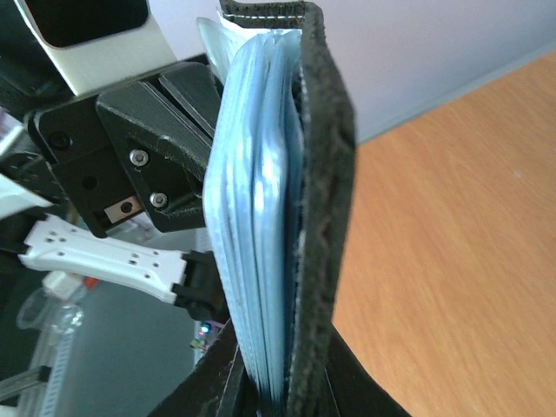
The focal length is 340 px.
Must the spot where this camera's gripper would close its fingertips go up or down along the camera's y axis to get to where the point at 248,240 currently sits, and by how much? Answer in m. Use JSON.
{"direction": "up", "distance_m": 0.028}

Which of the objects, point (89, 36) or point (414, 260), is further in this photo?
point (414, 260)

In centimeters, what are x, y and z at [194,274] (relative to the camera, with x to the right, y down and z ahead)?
(-11.2, 9.5, 47.2)

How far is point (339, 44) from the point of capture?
0.586m

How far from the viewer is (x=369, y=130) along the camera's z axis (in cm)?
71.9

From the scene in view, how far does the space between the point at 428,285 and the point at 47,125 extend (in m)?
0.461

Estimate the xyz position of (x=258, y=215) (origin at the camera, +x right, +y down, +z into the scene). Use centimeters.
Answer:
(-0.3, 0.1, 5.1)

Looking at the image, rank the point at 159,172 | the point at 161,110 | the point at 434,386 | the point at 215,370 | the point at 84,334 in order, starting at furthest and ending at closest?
the point at 84,334
the point at 434,386
the point at 159,172
the point at 161,110
the point at 215,370

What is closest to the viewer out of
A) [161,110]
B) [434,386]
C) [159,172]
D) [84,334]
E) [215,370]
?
[215,370]

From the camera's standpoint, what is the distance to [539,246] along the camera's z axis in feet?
1.377

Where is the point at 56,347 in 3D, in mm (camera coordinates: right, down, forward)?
(-493, 317, 758)

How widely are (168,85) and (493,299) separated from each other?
0.444m

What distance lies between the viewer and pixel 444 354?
1.326ft

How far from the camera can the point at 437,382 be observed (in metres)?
0.392

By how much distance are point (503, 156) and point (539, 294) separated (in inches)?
8.45

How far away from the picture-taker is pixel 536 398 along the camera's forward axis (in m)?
0.345

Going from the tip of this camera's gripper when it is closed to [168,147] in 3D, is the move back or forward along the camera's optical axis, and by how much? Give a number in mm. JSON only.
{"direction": "forward", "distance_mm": 22}

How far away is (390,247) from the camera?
516mm

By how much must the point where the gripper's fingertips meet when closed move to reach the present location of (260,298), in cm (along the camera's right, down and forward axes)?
(-0.3, -1.8, -3.7)

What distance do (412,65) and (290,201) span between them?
2.234ft

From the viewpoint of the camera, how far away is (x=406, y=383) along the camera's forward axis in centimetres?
40.6

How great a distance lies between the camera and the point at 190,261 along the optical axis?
0.482 metres

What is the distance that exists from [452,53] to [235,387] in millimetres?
721

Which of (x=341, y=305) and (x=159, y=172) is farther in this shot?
(x=341, y=305)

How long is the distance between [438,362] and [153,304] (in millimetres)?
524

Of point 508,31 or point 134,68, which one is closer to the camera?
point 134,68

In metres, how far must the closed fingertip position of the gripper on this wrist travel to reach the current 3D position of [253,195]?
0.056
